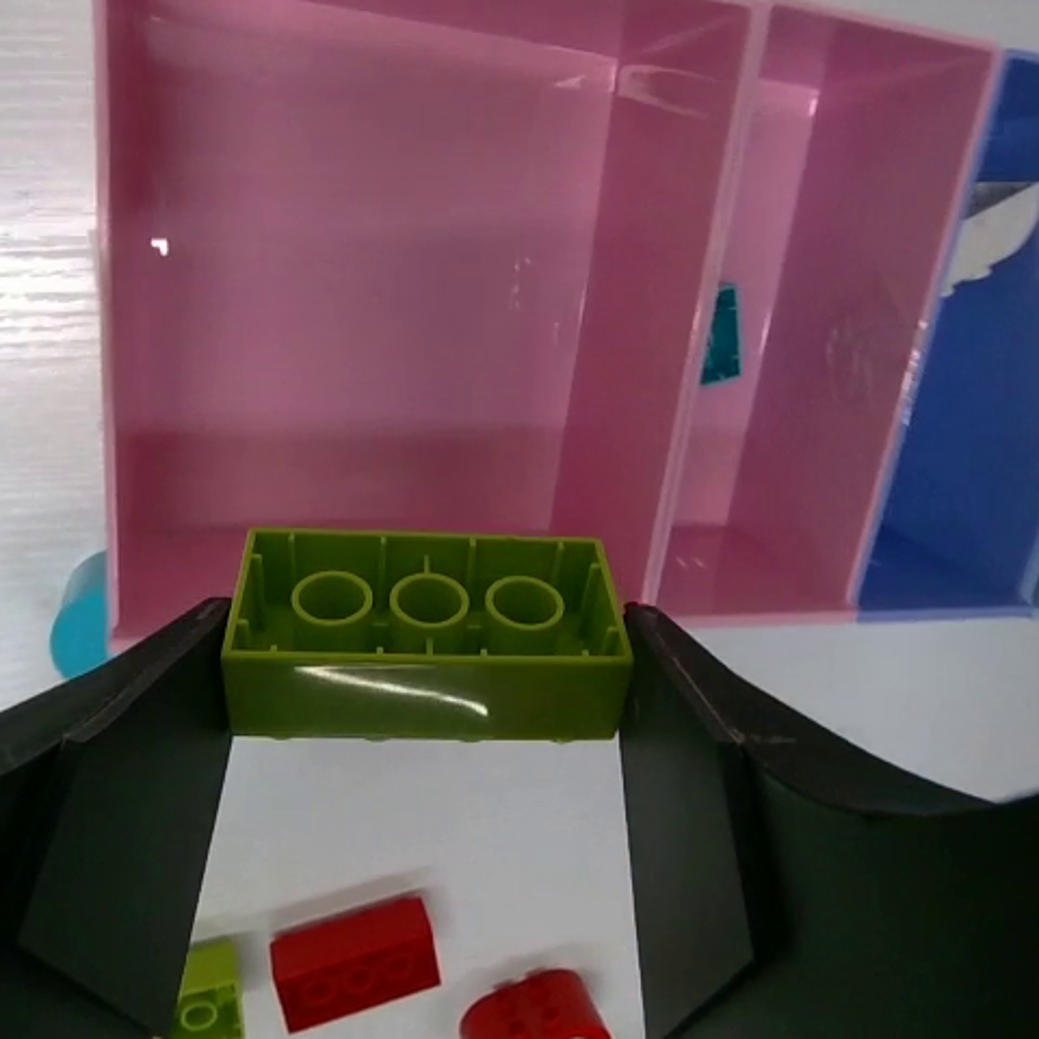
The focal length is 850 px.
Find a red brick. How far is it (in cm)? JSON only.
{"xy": [356, 959], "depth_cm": 33.2}
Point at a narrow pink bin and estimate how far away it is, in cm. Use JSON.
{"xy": [819, 466], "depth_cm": 28.5}
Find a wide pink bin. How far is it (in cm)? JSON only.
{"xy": [375, 282], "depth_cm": 26.7}
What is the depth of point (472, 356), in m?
0.283
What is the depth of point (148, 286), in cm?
24.8
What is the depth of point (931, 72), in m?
0.241
